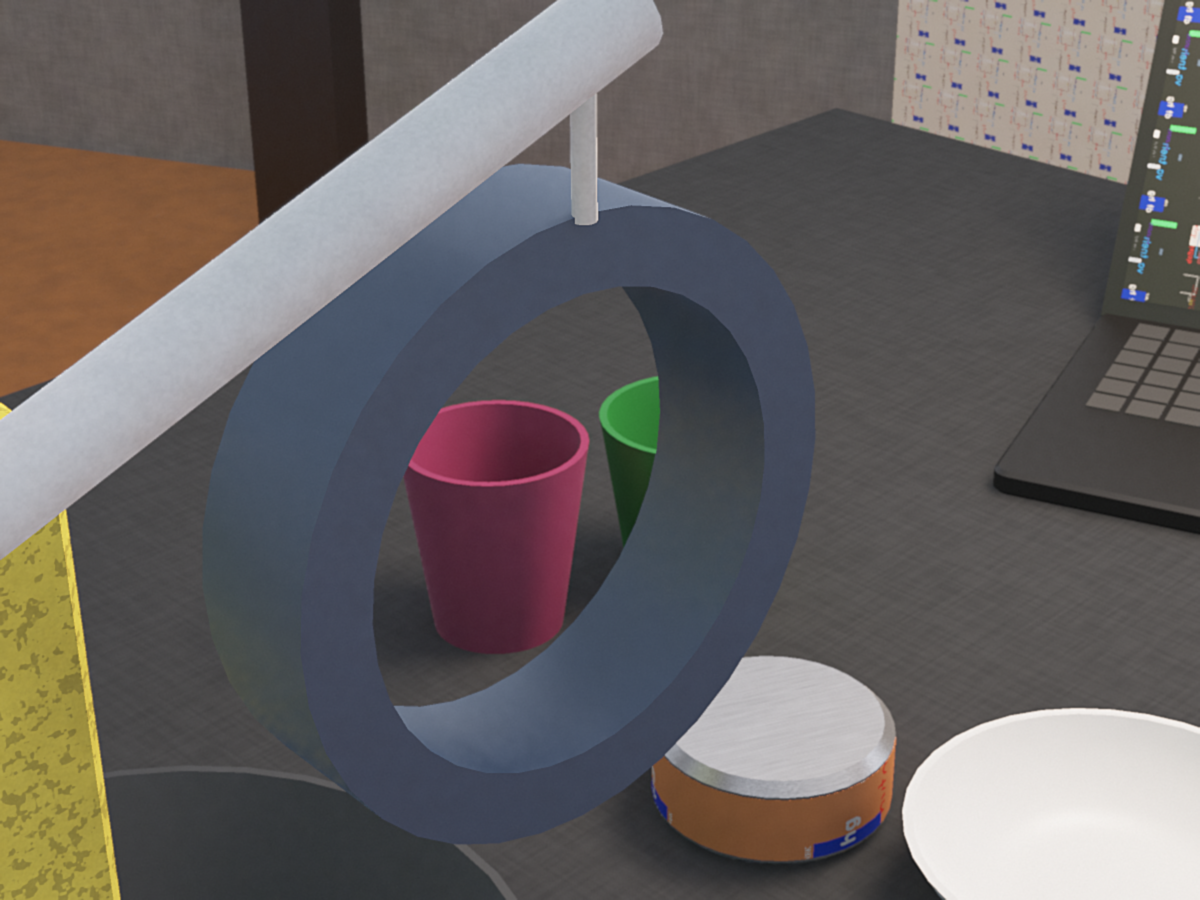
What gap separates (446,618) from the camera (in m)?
0.821

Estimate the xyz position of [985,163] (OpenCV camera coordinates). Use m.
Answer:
(0.254, -0.189, 1.355)

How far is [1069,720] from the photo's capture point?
72.6cm

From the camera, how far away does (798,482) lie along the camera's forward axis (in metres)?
0.331

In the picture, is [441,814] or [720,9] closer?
[441,814]

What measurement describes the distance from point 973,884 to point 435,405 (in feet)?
1.495

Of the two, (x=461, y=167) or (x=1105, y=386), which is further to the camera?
(x=1105, y=386)

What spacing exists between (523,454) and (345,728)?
564mm

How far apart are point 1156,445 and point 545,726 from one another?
689 millimetres

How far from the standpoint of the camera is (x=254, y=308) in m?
0.241

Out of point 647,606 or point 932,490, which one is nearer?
point 647,606

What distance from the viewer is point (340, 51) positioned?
335.9cm

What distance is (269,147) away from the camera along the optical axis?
3559 mm

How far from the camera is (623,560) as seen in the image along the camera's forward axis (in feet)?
1.128

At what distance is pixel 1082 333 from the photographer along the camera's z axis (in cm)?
110.3

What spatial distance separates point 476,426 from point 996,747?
0.827ft

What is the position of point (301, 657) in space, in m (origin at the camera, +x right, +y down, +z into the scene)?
(-0.039, 0.027, 0.271)

